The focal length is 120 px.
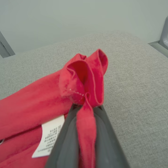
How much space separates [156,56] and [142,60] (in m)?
0.037

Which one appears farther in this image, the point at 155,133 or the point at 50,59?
the point at 50,59

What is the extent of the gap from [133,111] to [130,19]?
669 mm

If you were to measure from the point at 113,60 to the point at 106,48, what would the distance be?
56 millimetres

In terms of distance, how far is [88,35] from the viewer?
374mm

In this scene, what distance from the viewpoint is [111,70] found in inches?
9.16

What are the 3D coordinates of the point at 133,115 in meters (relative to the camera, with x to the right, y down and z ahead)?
(0.071, 0.045, 0.165)

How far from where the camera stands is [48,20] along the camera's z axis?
0.566m

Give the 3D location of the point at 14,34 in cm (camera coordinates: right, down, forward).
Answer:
(-35.1, -25.4, 57.2)

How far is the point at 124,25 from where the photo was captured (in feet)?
2.213

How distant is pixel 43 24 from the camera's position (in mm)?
575

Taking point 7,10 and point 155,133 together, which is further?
point 7,10

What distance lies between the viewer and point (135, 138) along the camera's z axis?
146 millimetres

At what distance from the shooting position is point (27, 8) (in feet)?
1.682

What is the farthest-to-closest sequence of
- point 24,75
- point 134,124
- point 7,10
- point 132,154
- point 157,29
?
point 157,29 → point 7,10 → point 24,75 → point 134,124 → point 132,154

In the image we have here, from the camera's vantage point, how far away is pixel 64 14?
0.563 meters

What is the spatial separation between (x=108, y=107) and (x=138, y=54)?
158 millimetres
